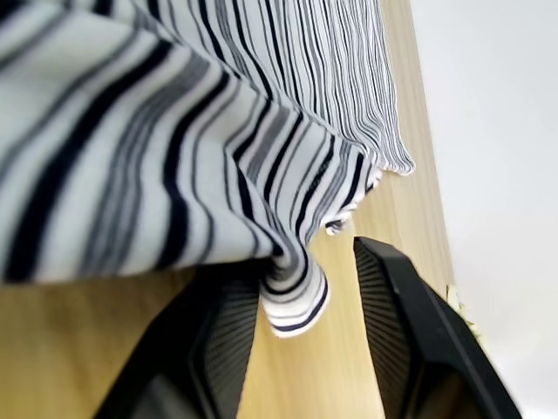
Q: Distance from camera to the spot at pixel (100,230): does it exceed 100 millimetres?
A: No
Q: What is the depth value of the spot at pixel (79,109)? In mm, please.
A: ~73 millimetres
Q: what is distance of the spot at pixel (112,111) to the camera
In mm, please.
A: ~79 millimetres
Q: Report the depth value at the spot at pixel (33,392). In mm, please.
A: ~67 millimetres
Q: Camera distance of the spot at pixel (85,395)? In mm, please.
A: ~76 millimetres
Q: I want to know how far the spot at pixel (82,141) is from the camera. In mm, please.
A: ~72 millimetres
Q: Let me know the depth of the spot at pixel (18,403). In mm, please.
A: ~65 millimetres
